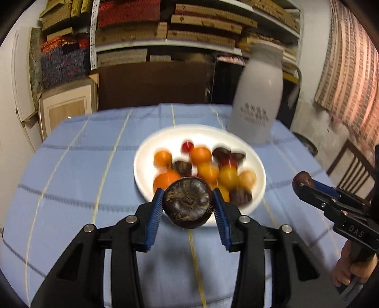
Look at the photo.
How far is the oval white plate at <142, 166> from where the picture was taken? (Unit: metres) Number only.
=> 0.264
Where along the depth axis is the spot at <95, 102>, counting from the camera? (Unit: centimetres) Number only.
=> 86.2
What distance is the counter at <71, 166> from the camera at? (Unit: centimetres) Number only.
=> 26.8
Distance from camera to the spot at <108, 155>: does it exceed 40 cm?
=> no
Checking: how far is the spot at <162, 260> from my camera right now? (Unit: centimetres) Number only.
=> 16.1
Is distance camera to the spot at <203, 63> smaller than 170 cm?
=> yes
